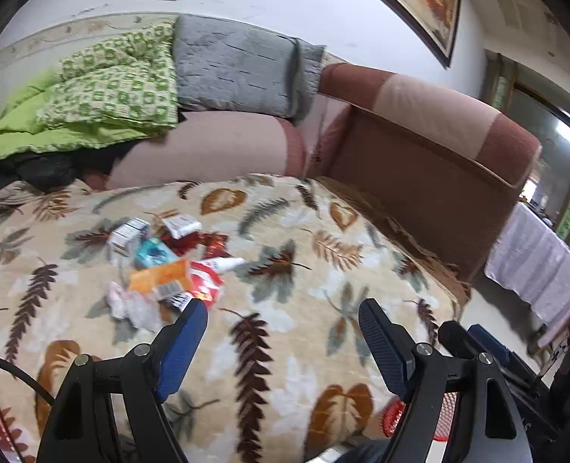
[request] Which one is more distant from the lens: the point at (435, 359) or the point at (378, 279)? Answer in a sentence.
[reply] The point at (378, 279) is further.
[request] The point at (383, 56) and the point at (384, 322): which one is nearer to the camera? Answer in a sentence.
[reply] It's the point at (384, 322).
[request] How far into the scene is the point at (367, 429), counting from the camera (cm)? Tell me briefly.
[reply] 22.1 cm from the camera.
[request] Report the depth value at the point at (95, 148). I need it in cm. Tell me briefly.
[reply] Looks like 45.4 cm.
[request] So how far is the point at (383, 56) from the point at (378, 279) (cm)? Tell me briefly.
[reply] About 140.3 cm apart.
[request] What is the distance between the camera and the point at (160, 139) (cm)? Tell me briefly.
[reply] Looks like 56.7 cm.
